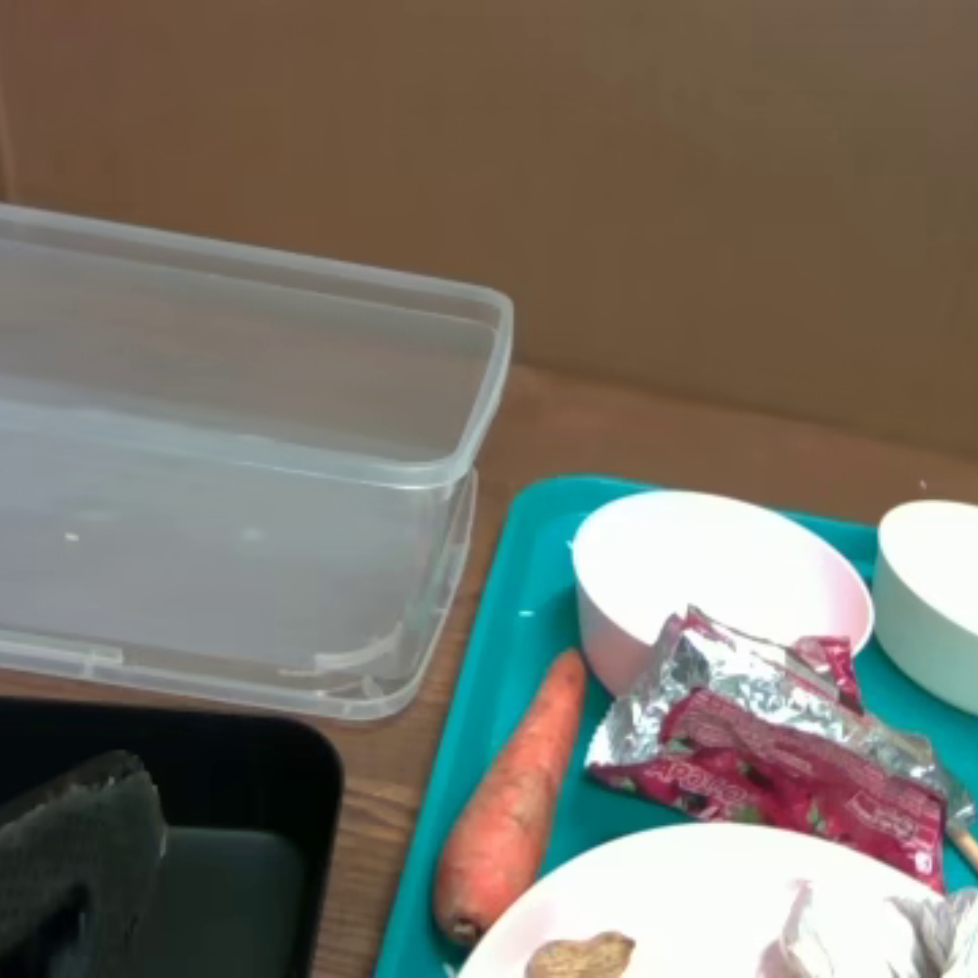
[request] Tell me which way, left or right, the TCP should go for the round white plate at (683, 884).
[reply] right
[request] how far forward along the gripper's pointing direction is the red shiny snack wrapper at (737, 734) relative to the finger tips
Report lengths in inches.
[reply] approx. 5.5in
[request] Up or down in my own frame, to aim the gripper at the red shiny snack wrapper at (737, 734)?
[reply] down
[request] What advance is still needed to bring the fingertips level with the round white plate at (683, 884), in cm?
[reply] approx. 11.1cm
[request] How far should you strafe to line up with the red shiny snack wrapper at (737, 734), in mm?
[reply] 49mm right
